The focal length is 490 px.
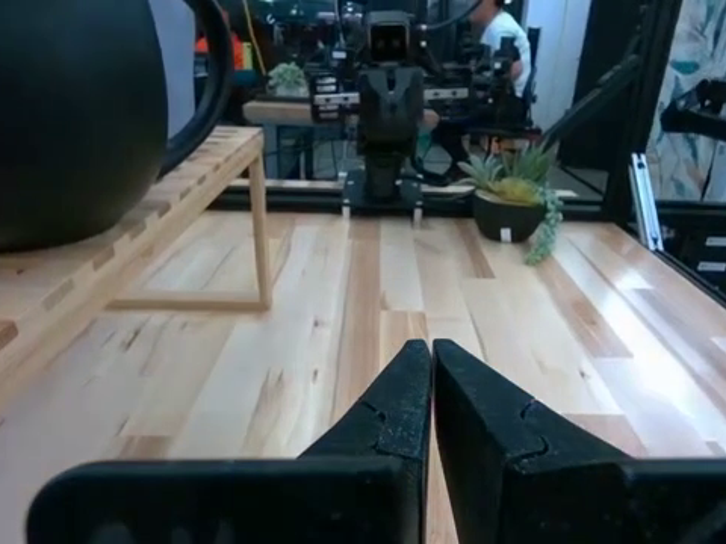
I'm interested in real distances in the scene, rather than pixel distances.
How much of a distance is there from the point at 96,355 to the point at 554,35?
225.45 inches

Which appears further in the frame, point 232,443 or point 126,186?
point 232,443

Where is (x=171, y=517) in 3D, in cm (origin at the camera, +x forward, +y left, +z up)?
(3.6, 1.4, -1.8)

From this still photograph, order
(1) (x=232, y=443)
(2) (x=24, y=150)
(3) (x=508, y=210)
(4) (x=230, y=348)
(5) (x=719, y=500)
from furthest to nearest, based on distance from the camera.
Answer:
(3) (x=508, y=210) > (4) (x=230, y=348) > (1) (x=232, y=443) > (2) (x=24, y=150) > (5) (x=719, y=500)

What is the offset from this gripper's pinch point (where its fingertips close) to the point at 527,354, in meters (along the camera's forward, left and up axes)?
(0.313, -0.129, -0.052)

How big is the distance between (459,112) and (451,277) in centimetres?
19.8

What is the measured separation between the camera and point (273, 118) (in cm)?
219.3

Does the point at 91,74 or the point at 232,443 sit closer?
the point at 91,74

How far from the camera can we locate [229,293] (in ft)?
1.662

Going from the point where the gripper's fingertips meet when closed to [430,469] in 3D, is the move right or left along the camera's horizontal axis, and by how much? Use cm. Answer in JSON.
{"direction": "right", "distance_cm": 2.7}

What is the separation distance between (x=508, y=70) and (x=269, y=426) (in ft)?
7.808

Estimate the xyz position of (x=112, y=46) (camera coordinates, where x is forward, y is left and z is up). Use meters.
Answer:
(0.149, 0.075, 0.068)

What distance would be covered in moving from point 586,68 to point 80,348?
565.2 cm

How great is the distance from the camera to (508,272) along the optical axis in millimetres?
583

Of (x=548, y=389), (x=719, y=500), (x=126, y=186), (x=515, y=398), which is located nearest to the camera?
(x=719, y=500)

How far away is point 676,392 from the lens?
37.5cm

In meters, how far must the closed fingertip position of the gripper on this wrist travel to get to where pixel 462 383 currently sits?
0.028

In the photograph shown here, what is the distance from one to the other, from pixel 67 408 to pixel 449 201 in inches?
23.01

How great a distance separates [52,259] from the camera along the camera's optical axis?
0.528ft

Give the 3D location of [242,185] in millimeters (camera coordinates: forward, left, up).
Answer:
(847, 204, 148)

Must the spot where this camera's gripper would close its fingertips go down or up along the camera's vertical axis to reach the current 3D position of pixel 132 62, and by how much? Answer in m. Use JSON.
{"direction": "up", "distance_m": 0.086}

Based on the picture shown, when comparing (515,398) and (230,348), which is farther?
(230,348)

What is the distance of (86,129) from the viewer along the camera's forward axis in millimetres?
150

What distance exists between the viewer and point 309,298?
50.7 cm

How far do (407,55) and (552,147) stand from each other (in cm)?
28.2

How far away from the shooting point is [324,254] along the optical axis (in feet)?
2.023

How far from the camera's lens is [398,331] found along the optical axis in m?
0.453
